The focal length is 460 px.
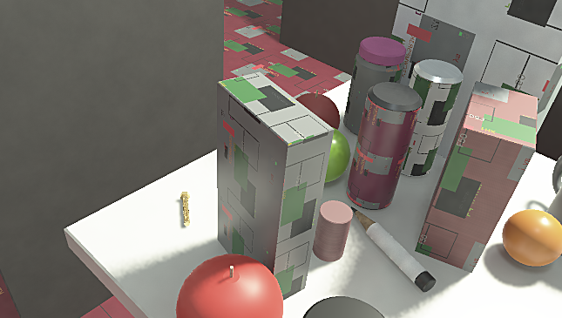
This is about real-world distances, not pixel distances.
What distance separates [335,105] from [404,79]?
0.105m

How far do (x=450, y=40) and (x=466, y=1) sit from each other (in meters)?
0.047

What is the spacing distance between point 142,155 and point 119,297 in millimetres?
587

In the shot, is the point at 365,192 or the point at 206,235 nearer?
the point at 206,235

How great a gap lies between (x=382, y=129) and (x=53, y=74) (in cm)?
56.2

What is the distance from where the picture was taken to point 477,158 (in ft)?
1.248

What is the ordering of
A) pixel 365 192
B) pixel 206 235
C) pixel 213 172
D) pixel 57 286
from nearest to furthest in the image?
pixel 206 235
pixel 365 192
pixel 213 172
pixel 57 286

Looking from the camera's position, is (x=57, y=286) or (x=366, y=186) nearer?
(x=366, y=186)

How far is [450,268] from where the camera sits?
17.67 inches

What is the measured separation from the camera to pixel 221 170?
392 mm

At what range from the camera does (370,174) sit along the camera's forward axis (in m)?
0.474

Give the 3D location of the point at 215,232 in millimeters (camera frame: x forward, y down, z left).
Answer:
(462, 73, 65)

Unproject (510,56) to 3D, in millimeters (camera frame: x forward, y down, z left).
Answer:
(488, -109, -244)

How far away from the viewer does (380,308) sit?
40.6 centimetres

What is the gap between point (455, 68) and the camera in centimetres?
50.0

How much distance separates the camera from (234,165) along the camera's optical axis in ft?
1.205

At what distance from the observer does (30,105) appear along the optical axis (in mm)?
738
